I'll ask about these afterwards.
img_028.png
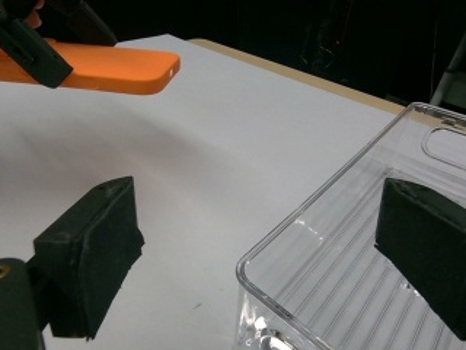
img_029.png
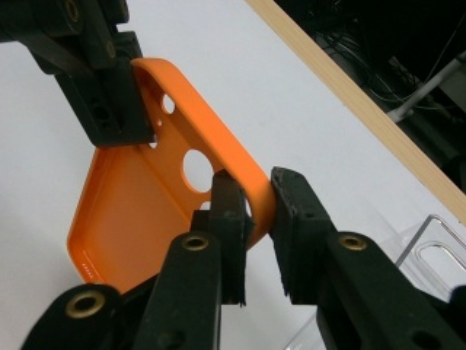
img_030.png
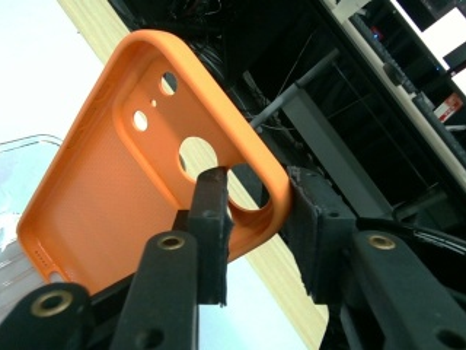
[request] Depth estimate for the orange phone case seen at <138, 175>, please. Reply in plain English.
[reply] The orange phone case seen at <138, 175> sits 0.112 m from the camera.
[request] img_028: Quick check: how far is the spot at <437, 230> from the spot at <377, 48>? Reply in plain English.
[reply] The spot at <437, 230> and the spot at <377, 48> sit about 1.895 m from each other.
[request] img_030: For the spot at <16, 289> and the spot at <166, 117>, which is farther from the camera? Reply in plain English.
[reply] Checking the spot at <16, 289> against the spot at <166, 117>, the farther from the camera turns out to be the spot at <16, 289>.
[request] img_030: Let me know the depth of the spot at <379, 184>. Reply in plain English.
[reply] Seen from the camera, the spot at <379, 184> lies at a depth of 1.649 m.
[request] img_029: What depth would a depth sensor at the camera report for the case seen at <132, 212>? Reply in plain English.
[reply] The estimated depth of the case seen at <132, 212> from the camera is 0.137 m.
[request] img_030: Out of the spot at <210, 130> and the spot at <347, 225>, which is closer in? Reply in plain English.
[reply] Between the spot at <210, 130> and the spot at <347, 225>, the one more in the foreground is the spot at <347, 225>.
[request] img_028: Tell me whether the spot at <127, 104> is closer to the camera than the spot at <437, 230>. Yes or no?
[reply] no
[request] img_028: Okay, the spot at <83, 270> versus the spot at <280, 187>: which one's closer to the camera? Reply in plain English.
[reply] Out of the spot at <83, 270> and the spot at <280, 187>, closest to the camera is the spot at <83, 270>.
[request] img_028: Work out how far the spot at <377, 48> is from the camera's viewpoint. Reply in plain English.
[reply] The spot at <377, 48> lies at roughly 1.686 m from the camera.
